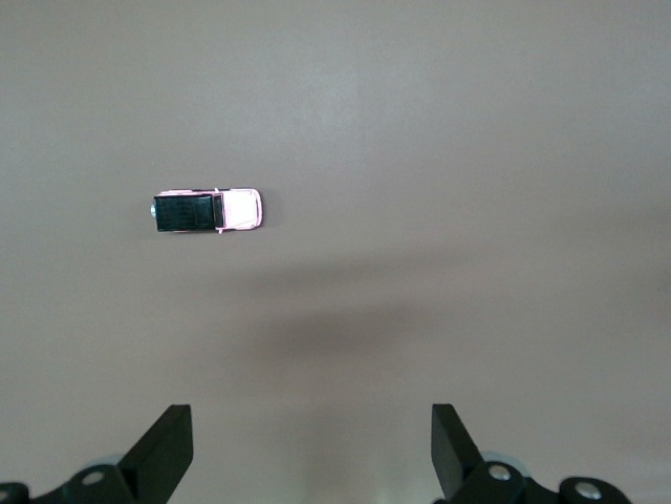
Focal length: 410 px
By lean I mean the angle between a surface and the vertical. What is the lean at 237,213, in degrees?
75
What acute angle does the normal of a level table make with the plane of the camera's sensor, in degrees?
79
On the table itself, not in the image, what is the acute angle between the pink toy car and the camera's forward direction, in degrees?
88
